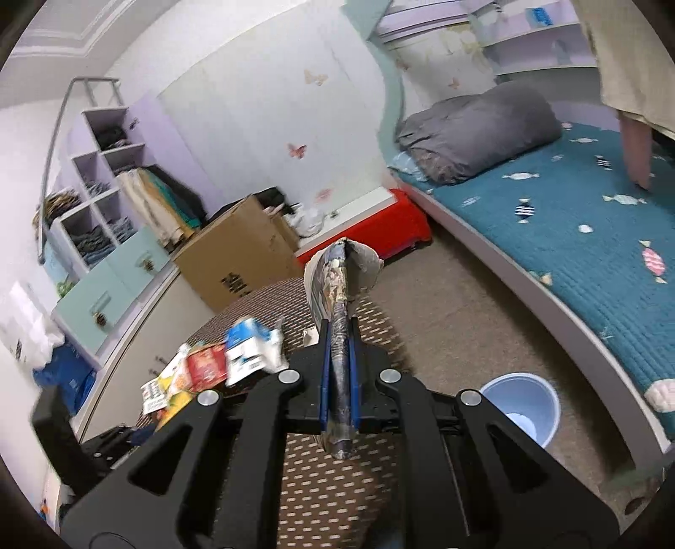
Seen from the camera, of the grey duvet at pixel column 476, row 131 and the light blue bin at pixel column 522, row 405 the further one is the grey duvet.
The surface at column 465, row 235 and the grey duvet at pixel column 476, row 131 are 53.2 cm apart.
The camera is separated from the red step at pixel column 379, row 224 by 149.1 cm.
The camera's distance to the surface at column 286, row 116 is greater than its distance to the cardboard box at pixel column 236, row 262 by 34.6 cm.
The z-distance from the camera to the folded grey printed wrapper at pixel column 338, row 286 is 13.0 cm.
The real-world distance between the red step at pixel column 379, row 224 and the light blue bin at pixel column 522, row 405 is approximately 118.9 cm.
